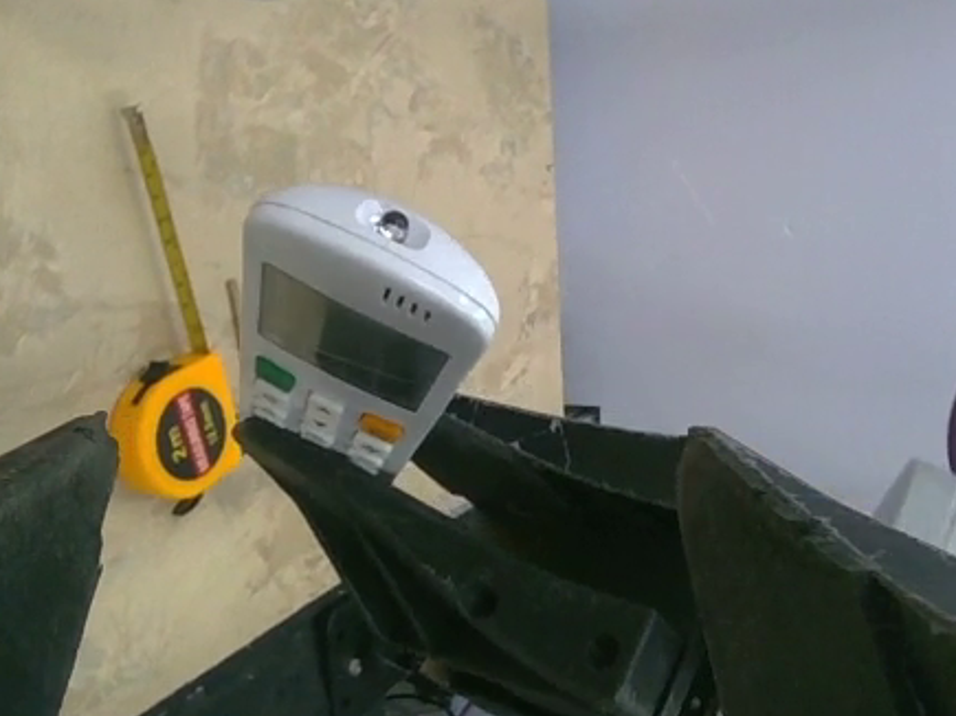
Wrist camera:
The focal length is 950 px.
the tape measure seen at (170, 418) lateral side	left
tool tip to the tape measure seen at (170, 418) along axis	5.6 in
